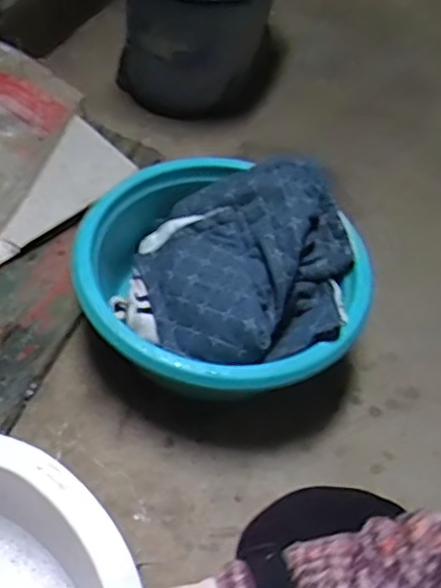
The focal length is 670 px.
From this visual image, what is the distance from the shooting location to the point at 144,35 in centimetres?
128.2

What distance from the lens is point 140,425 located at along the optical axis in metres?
0.915

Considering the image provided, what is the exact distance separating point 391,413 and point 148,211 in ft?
1.544

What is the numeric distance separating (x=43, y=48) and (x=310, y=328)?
3.168 feet

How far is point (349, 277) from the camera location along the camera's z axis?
955mm

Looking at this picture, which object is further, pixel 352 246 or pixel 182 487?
pixel 352 246

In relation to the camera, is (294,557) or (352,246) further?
(352,246)

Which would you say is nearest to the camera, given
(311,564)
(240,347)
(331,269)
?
(311,564)

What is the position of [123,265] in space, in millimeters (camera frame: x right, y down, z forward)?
(-149, -42, 1014)

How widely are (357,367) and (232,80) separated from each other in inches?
23.74

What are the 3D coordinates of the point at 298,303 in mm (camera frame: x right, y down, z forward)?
(107, 17, 972)

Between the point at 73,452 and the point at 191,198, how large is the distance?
41.4cm

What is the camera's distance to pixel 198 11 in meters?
1.221

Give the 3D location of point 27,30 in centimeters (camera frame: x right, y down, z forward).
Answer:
(-42.0, -56.5, 146.2)

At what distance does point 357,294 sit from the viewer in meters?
0.924

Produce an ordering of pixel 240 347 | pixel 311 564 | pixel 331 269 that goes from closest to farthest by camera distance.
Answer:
pixel 311 564 < pixel 240 347 < pixel 331 269

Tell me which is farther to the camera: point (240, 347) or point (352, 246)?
point (352, 246)

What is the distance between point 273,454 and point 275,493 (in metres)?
0.071

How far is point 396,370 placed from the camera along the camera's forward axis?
3.510 feet

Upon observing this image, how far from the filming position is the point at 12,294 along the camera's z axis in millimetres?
1001

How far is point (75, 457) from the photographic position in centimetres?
86.2

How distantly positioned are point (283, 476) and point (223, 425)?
0.361 feet

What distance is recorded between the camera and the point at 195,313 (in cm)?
88.9
